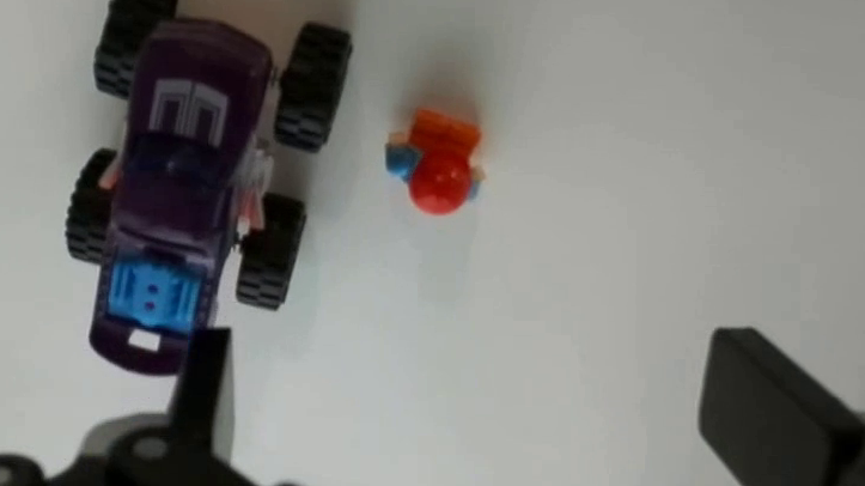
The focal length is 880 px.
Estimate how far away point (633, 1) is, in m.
0.20
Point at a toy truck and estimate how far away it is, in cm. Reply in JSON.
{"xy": [182, 181], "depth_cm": 17.9}
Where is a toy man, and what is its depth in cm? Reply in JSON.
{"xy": [440, 165], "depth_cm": 20.9}
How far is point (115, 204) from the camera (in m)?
0.18
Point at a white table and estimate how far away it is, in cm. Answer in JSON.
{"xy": [686, 37], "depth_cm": 20.2}
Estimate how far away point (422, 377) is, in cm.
24.4
